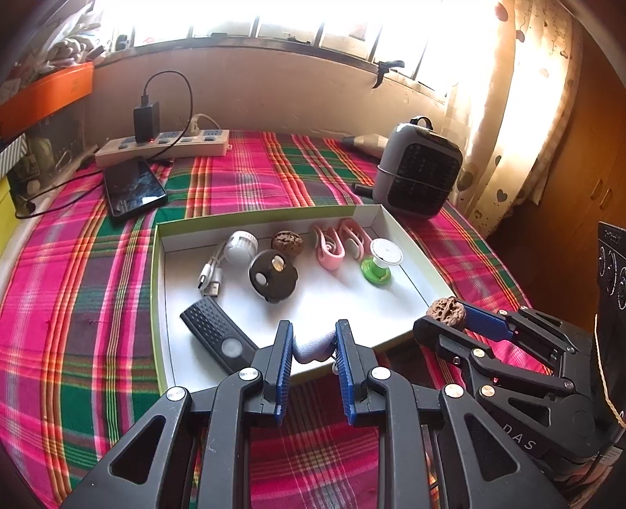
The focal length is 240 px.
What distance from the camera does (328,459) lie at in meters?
0.120

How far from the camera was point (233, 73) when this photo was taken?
14.37 inches

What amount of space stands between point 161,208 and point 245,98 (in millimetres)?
351

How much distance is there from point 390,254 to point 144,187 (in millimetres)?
302

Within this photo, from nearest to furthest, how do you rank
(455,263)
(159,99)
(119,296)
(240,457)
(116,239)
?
(240,457) → (119,296) → (116,239) → (455,263) → (159,99)

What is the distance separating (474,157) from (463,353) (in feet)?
1.570

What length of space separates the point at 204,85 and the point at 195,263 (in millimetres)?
431

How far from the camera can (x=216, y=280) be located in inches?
7.21

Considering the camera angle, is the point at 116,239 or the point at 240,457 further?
the point at 116,239

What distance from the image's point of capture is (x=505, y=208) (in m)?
0.686

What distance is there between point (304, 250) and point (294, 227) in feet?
0.084

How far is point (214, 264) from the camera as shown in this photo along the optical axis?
0.191m

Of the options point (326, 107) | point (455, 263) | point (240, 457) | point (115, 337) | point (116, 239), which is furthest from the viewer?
point (326, 107)

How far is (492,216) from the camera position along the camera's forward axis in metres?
0.736

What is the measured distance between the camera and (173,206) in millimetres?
240

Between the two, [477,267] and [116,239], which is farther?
[477,267]

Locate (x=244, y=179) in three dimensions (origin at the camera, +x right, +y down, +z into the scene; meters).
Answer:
(-0.094, -0.120, 0.307)

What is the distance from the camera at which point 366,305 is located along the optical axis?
21.3 centimetres

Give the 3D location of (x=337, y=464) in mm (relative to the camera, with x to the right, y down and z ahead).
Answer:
(16, 130, 118)

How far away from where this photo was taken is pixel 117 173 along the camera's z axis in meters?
0.250

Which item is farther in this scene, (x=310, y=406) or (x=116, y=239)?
(x=116, y=239)

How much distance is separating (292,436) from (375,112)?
656 mm

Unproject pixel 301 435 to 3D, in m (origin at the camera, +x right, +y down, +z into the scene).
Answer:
(-0.008, 0.110, 0.129)
